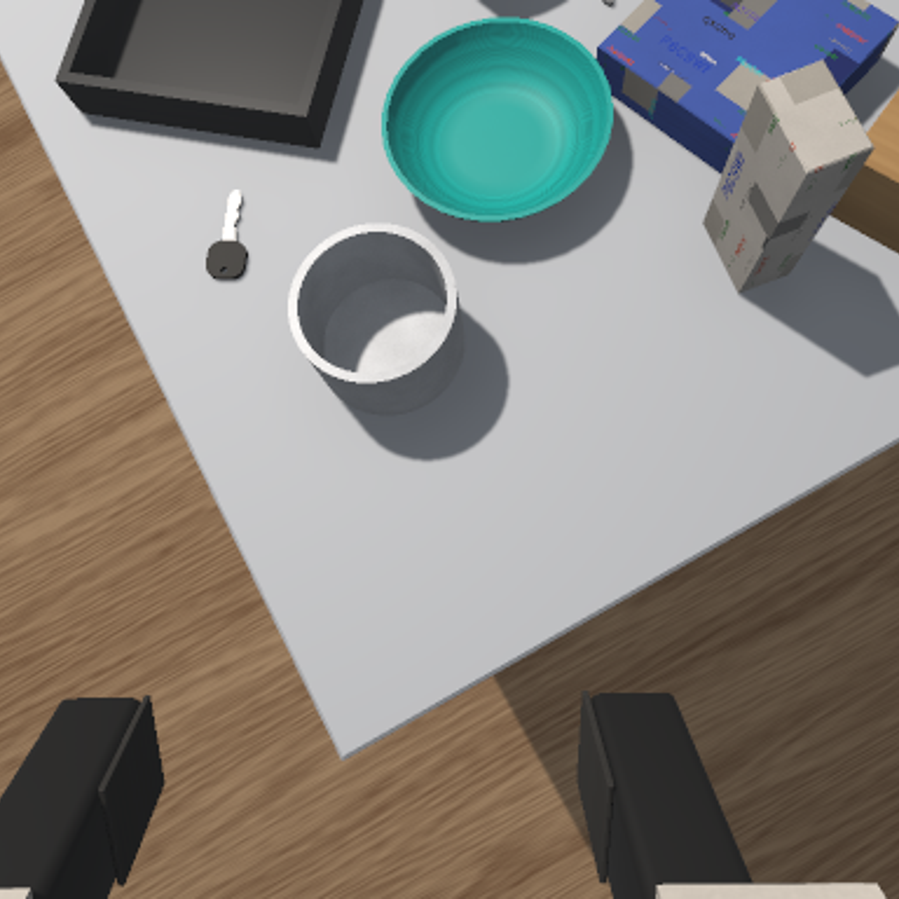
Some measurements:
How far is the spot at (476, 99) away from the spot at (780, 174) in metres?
0.20 m

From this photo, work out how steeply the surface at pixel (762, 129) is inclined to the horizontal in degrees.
90 deg

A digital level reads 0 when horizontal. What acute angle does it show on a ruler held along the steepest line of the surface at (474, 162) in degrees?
0 deg

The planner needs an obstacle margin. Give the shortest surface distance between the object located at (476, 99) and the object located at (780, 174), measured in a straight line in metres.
0.06 m

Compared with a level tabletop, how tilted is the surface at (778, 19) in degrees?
0 deg

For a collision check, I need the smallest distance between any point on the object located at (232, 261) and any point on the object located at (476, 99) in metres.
0.09 m

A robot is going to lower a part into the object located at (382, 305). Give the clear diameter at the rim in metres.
0.07 m

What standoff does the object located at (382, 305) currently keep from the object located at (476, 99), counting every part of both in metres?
0.03 m

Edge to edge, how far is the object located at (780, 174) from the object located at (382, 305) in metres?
0.14 m

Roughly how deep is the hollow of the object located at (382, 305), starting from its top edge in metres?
0.05 m

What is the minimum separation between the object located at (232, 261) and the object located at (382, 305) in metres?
0.06 m

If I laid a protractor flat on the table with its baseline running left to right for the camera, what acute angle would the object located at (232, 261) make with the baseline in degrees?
85 deg

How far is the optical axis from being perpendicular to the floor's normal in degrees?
75 deg

